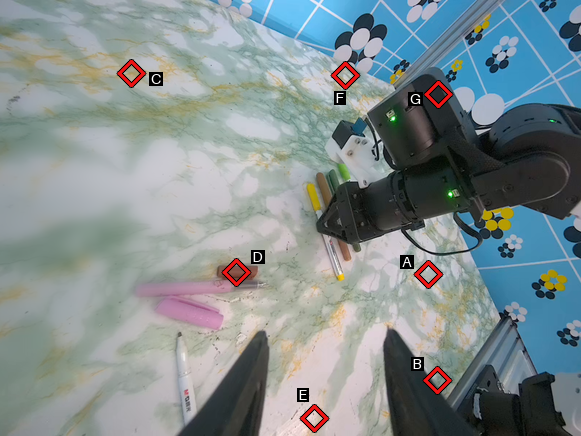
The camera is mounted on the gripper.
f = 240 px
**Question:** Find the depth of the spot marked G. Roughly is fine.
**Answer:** 17 centimeters.

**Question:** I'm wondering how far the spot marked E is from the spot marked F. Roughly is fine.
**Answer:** 63 centimeters.

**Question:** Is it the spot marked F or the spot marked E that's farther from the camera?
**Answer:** The spot marked F.

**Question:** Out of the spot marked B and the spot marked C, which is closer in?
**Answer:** The spot marked C.

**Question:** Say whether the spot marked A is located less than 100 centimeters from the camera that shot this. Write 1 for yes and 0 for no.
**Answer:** 1

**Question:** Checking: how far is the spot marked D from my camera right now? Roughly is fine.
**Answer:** 28 centimeters.

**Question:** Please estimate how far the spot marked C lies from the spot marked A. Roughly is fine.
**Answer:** 56 centimeters.

